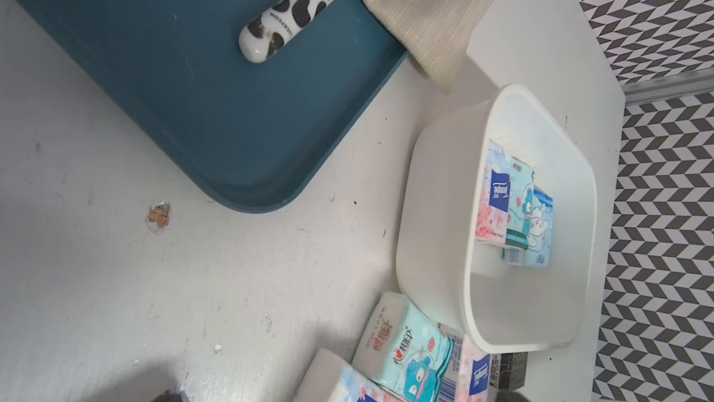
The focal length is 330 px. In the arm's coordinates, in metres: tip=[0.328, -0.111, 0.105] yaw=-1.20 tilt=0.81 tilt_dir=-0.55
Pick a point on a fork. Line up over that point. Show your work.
Fork: at (277, 17)
Spot straight below the gripper: (205, 318)
Gap right in the picture ≈ 0.028 m
Gap up in the picture ≈ 0.136 m
Picture right, in the arm's axes = (cos(yaw), sin(yaw)) = (cos(-1.20), sin(-1.20)) = (0.362, -0.932)
Picture up, in the arm's axes = (-sin(yaw), cos(yaw)) = (0.932, 0.362)
Move = gap right × picture right + gap up × picture up = 0.028 × (0.362, -0.932) + 0.136 × (0.932, 0.362) = (0.137, 0.023) m
Goal = tip + move = (0.328, -0.111) + (0.137, 0.023) = (0.465, -0.088) m
Distance to move = √(0.137² + 0.023²) = 0.139 m
Lined up before the move (within 0.02 m)? 0.139 ≥ 0.02, so no
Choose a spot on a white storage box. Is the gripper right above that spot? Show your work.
White storage box: at (481, 291)
Spot straight below the gripper: (205, 318)
Gap right in the picture ≈ 0.282 m
Gap up in the picture ≈ -0.031 m (measured parallel to the ground, though from here the point appears above the landing spot)
Picture right, in the arm's axes = (cos(yaw), sin(yaw)) = (cos(-1.20), sin(-1.20)) = (0.362, -0.932)
Picture up, in the arm's axes = (-sin(yaw), cos(yaw)) = (0.932, 0.362)
Move = gap right × picture right + gap up × picture up = 0.282 × (0.362, -0.932) + (-0.031) × (0.932, 0.362) = (0.073, -0.274) m
Goal = tip + move = (0.328, -0.111) + (0.073, -0.274) = (0.401, -0.385) m
Distance to move = √(0.073² + (-0.274)²) = 0.284 m
Lined up (within 0.02 m)? 0.284 ≥ 0.02, so no
